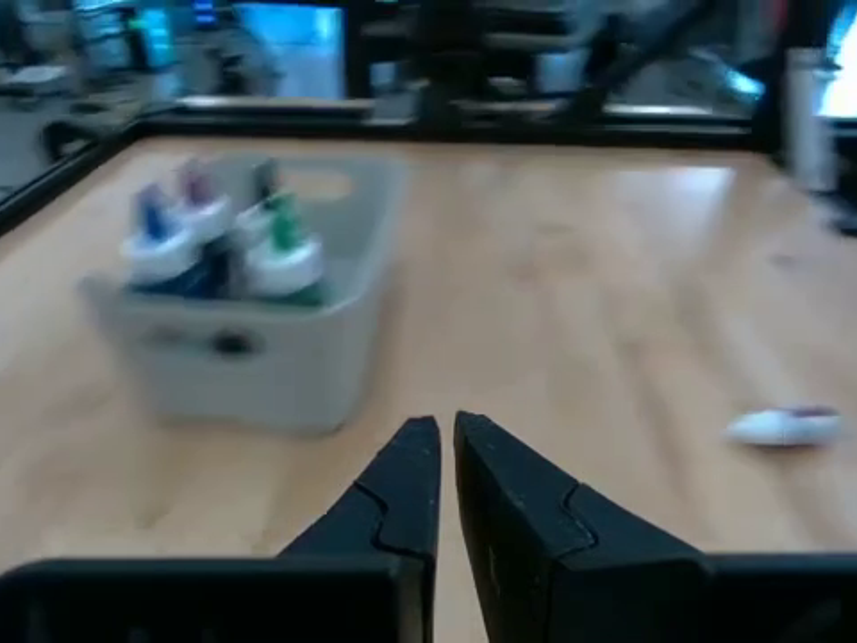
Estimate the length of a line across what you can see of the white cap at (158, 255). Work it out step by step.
Physical size ≈ 3.1 cm
Opposite edges: (126, 261), (197, 249)
Size in pixels = sqrt((197 - 126)^2 + (261 - 249)^2) = 72 px
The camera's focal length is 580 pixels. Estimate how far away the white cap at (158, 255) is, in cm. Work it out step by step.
Depth = focal length * physical size / size in pixels = 580 * 3.1 / 72 = 25.0 cm
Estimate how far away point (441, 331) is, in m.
0.373
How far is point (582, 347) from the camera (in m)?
0.357
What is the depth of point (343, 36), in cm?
102.0
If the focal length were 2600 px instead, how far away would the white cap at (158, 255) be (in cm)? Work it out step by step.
Depth = focal length * physical size / size in pixels = 2600 * 3.1 / 72 = 111.9 cm
